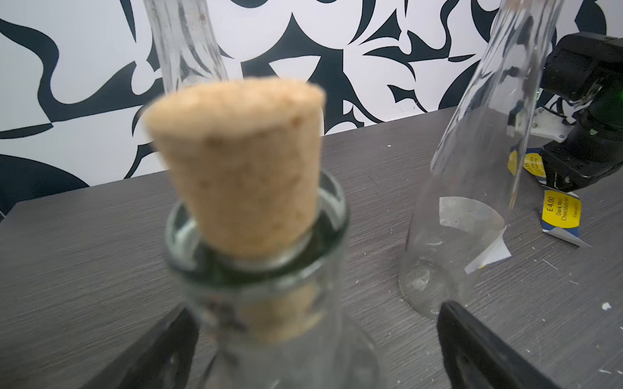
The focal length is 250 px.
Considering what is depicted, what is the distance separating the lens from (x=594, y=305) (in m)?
0.291

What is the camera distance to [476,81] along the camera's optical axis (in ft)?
0.557

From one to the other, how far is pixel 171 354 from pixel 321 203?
0.068 metres

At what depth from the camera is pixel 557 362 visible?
0.832 ft

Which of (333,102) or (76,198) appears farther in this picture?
(333,102)

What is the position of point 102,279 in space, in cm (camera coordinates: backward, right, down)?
(-33.8, -26.9, 10.1)

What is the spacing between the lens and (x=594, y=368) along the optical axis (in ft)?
0.815

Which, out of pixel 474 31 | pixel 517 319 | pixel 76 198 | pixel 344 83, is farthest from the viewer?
pixel 474 31

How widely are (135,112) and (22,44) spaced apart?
159 mm

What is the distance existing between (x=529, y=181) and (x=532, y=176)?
0.061ft

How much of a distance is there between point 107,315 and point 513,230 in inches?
21.36

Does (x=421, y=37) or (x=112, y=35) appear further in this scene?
(x=421, y=37)

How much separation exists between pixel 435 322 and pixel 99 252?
450 mm

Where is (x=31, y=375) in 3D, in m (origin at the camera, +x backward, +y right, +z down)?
(-0.262, -0.271, 0.163)

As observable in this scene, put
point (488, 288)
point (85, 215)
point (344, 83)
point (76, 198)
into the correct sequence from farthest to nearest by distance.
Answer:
1. point (344, 83)
2. point (76, 198)
3. point (85, 215)
4. point (488, 288)

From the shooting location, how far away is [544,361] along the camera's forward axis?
10.02 inches

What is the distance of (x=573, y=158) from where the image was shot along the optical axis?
33.6 centimetres

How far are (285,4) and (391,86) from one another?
33.0cm

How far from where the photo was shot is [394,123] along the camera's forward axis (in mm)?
658

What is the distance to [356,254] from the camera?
354 millimetres

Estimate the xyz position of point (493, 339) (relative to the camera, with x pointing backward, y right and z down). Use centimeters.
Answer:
(-7.6, 5.2, 3.9)

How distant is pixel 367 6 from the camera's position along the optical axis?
0.521 m

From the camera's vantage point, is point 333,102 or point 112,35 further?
point 333,102
